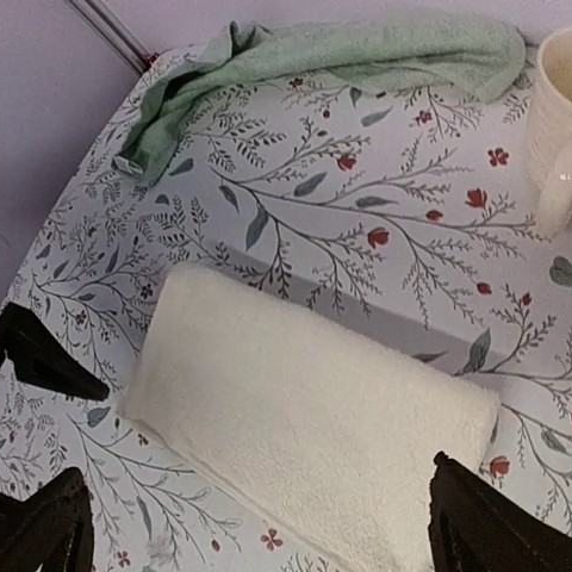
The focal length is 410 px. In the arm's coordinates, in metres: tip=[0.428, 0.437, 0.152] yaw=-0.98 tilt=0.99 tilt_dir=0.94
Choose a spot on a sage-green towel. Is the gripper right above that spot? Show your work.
Sage-green towel: pixel (470, 53)
Where the gripper would land: (378, 472)
Gap right in the image ~ 0.136 m
Gap up in the image ~ 0.285 m
Image right, in the arm's axes = (cos(yaw), sin(yaw)) = (cos(-0.98), sin(-0.98)) = (0.557, -0.830)
Image up, in the arm's axes = (-sin(yaw), cos(yaw)) = (0.830, 0.557)
Move = gap right * image right + gap up * image up = 0.136 * (0.557, -0.830) + 0.285 * (0.830, 0.557) = (0.312, 0.046) m
Target = tip + move = (0.428, 0.437) + (0.312, 0.046) = (0.740, 0.483) m
Length of the move = sqrt(0.312**2 + 0.046**2) = 0.315 m
Lined up (within 0.02 m)? 0.315 >= 0.02, so no
